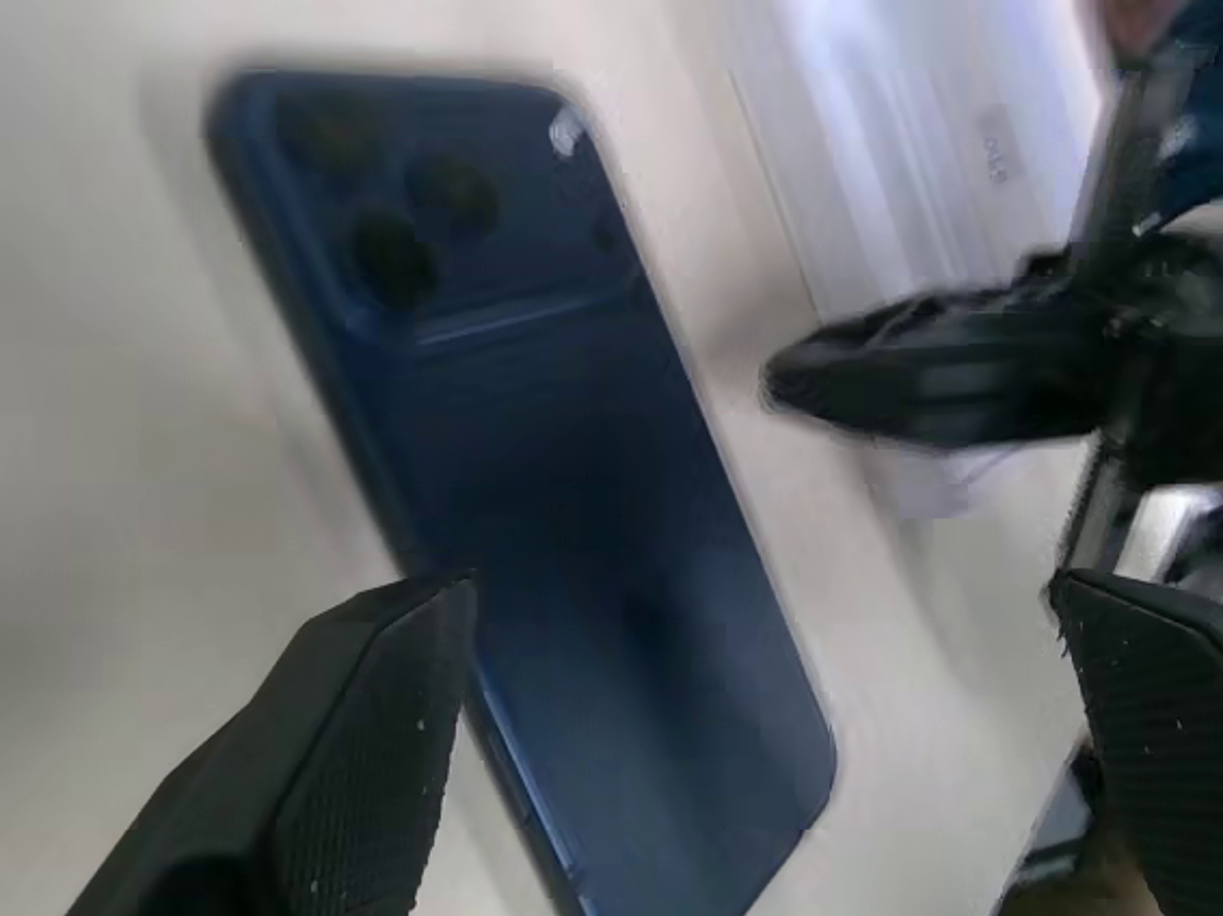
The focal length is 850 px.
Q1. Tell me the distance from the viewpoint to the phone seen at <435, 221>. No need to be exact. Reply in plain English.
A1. The estimated depth of the phone seen at <435, 221> from the camera is 6 in.

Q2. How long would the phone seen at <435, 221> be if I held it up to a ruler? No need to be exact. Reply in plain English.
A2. Measured end to end, the phone seen at <435, 221> is approximately 7 in.

